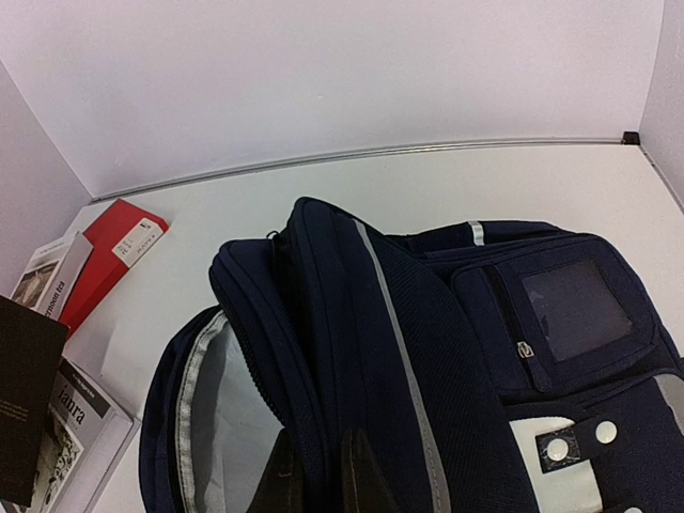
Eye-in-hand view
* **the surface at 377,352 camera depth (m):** 0.125
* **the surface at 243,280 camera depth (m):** 0.115
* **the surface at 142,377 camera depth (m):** 0.378
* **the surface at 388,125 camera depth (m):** 0.552
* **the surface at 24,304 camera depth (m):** 0.446
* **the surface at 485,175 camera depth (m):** 0.460
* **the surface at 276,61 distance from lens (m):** 0.488
